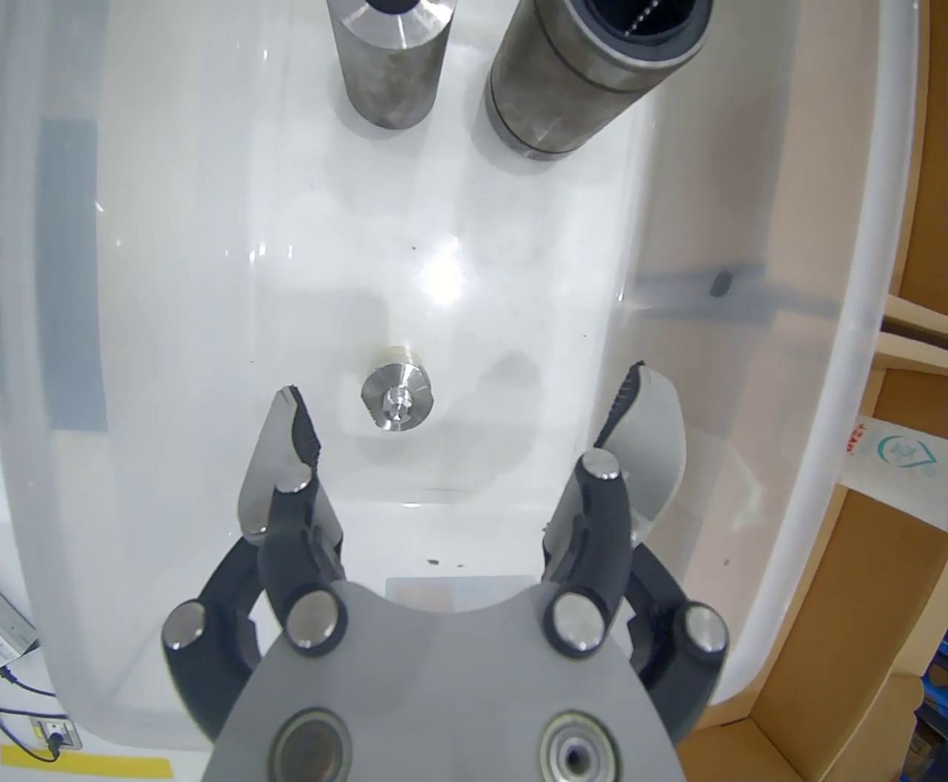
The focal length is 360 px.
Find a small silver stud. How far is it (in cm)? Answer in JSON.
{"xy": [398, 398], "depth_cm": 11.8}
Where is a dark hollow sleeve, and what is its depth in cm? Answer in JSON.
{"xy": [583, 74], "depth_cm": 9.5}
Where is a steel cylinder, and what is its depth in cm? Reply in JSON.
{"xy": [387, 60], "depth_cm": 10.3}
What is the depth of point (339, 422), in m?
0.169
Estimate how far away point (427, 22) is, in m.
0.097
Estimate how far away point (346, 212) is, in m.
0.151
